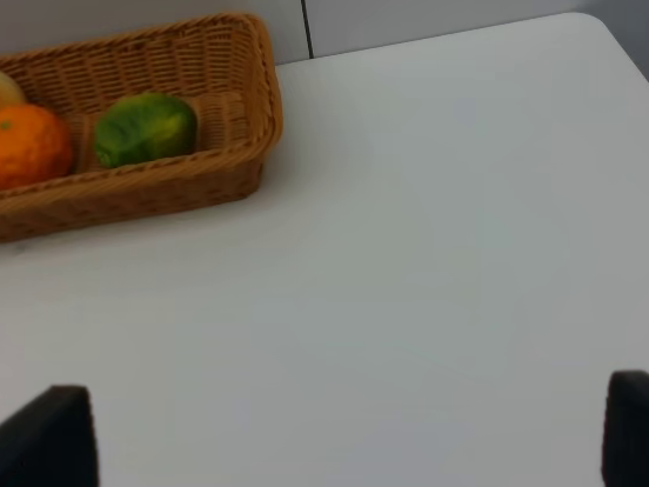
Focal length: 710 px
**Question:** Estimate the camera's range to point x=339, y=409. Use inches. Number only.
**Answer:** 16.5

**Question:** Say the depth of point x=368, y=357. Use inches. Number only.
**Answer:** 17.5

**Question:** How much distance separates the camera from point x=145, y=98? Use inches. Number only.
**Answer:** 21.5

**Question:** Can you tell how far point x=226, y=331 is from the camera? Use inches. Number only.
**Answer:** 18.5

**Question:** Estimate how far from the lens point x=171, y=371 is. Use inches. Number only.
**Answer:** 17.9

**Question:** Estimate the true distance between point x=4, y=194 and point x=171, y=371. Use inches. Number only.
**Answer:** 6.8

